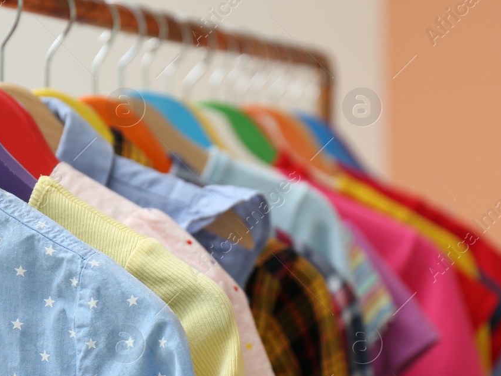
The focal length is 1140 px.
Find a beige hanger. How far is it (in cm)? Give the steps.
Position in the image: (196, 164)
Opposite edges: (135, 97), (251, 249)
Size in pixels = √((251 − 135)² + (249 − 97)²) = 191 px
Physical size ≈ 18.9 cm
Distance = focal length × physical size / size in pixels = 1140 × 18.9 / 191 = 112.8 cm
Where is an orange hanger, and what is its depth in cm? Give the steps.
Position in the image: (129, 127)
Opposite edges: (87, 95), (171, 166)
Size in pixels = √((171 − 87)² + (166 − 95)²) = 110 px
Physical size ≈ 10.6 cm
Distance = focal length × physical size / size in pixels = 1140 × 10.6 / 110 = 109.9 cm
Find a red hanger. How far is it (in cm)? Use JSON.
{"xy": [11, 126], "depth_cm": 94.2}
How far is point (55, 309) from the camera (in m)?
0.841
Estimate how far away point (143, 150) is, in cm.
108.7
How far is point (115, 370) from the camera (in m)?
0.822
